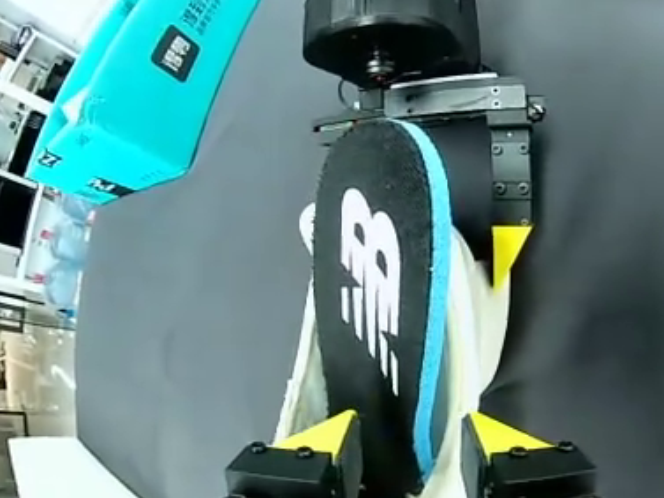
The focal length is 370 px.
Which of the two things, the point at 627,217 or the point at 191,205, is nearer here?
the point at 627,217

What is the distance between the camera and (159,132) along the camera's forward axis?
36.2cm

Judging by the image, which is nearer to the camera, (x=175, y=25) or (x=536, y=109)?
(x=536, y=109)

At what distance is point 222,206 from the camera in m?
0.350

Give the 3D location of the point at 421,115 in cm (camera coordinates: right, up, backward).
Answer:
(4.4, 7.0, -18.0)

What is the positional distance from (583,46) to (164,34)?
417 millimetres

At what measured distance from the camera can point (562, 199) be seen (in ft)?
0.631

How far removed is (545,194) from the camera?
0.199 m

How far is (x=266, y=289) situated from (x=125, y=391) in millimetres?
270

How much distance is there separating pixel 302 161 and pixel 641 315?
27.5 centimetres

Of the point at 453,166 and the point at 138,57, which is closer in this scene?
the point at 453,166

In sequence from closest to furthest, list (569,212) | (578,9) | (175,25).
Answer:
(569,212), (578,9), (175,25)

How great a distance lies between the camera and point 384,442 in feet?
0.370

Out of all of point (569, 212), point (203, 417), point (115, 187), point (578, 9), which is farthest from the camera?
point (115, 187)

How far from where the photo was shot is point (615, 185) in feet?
0.576

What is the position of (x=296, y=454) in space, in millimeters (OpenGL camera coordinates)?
(-11, -51, -83)

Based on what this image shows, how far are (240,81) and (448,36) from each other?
1.090 feet

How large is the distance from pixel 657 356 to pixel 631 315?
3.0cm

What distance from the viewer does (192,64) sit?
0.386 metres

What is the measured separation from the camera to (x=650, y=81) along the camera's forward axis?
0.172 metres

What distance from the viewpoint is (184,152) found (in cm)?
39.4

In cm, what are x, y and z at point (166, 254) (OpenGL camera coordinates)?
(-18.6, -0.3, -38.7)

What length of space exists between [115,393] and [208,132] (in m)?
0.344
